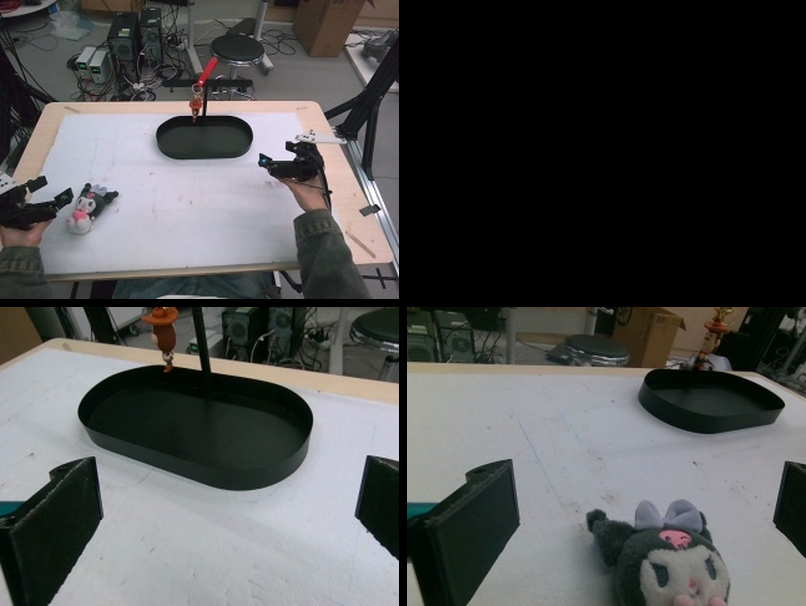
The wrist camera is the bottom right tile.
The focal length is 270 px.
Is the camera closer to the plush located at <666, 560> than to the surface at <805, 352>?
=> yep
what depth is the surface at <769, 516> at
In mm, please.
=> I'd estimate 266mm.
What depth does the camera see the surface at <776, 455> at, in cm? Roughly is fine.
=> I'd say 37cm.
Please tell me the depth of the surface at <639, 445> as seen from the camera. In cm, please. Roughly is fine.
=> That's 32cm.
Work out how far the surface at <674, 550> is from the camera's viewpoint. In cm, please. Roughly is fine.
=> Maybe 15cm.
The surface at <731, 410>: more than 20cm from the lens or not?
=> yep
